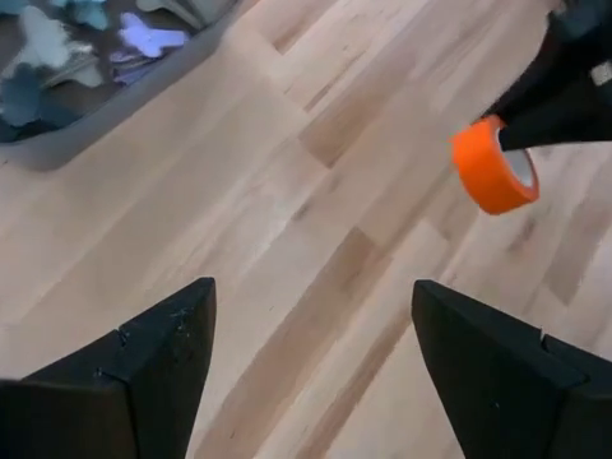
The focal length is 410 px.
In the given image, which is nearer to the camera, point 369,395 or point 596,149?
point 369,395

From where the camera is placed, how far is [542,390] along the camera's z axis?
0.212 ft

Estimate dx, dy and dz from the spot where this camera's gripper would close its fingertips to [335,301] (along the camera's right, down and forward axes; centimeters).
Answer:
(2.0, 3.6, 21.5)

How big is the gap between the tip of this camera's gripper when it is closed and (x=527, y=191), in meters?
0.200

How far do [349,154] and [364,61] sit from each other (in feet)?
0.287

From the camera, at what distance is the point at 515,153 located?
10.81 inches

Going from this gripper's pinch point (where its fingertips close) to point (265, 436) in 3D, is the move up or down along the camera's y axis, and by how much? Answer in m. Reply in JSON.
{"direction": "down", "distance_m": 0.128}

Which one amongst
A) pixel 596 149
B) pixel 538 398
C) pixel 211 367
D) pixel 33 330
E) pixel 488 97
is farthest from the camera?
pixel 596 149

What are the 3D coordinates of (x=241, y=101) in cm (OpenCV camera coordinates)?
(-5.0, -9.9, 31.7)

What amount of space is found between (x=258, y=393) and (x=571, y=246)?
13.60 inches

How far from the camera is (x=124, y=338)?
0.069 meters

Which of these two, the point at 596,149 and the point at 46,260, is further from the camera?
the point at 596,149

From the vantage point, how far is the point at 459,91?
0.403 meters

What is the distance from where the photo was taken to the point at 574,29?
23.9cm

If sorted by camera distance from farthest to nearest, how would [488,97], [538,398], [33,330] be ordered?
[488,97]
[33,330]
[538,398]

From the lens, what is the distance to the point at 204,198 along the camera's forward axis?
0.297 metres

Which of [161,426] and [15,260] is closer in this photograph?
[161,426]

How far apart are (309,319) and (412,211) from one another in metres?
0.132

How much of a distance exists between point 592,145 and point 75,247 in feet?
1.682

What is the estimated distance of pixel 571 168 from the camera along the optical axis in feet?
1.465

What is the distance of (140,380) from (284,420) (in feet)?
0.868

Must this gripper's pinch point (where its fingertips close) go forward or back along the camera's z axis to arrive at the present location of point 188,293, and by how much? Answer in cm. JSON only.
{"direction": "back", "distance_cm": 1.8}

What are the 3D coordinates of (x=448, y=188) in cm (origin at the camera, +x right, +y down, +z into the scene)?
(12.7, -3.7, 38.1)

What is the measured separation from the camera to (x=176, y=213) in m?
0.288

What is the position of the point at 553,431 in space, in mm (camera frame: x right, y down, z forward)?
(37, 30, 63)

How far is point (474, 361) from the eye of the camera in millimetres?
82
